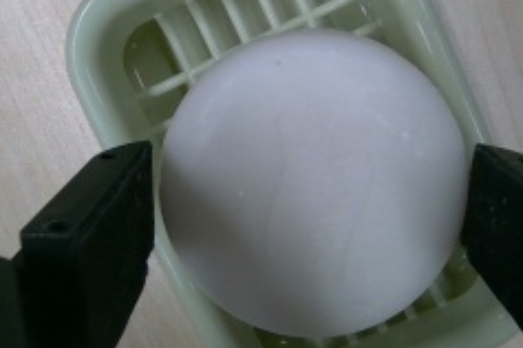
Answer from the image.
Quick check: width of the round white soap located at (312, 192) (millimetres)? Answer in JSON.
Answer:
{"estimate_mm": 52}
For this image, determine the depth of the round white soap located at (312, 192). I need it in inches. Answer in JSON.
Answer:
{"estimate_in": 3.1}
